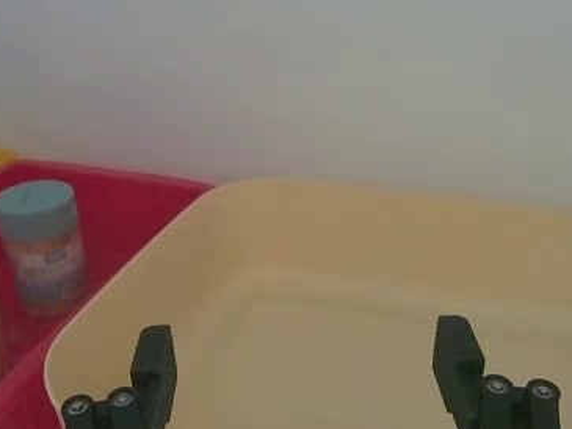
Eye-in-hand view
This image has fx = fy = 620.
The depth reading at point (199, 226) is 39.3 cm.
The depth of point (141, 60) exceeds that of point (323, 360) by 9.5 cm.
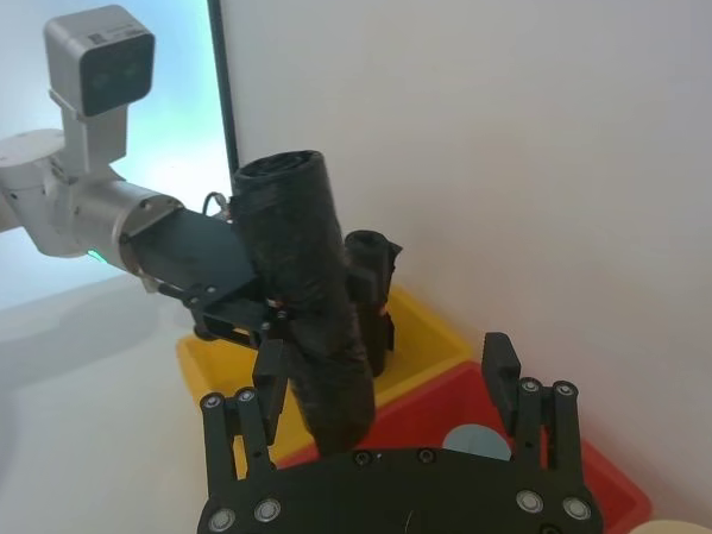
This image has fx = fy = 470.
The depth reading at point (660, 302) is 31.1 cm.
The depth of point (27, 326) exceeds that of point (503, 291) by 16.8 cm.
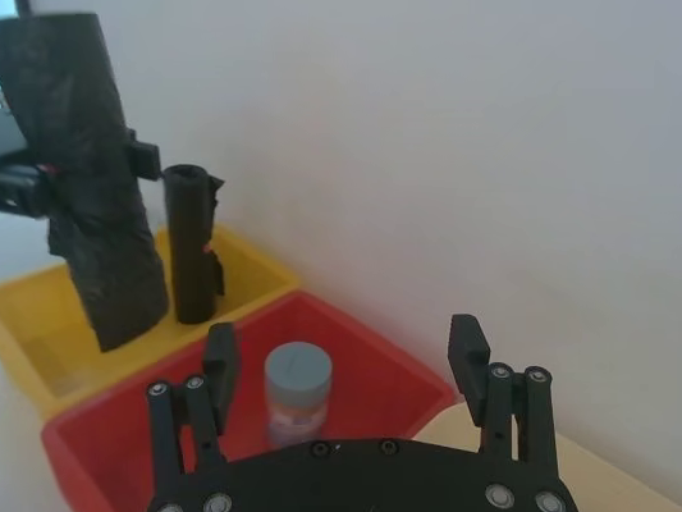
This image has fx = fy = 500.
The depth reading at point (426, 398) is 39.7 cm.
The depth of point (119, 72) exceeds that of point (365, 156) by 25.3 cm.
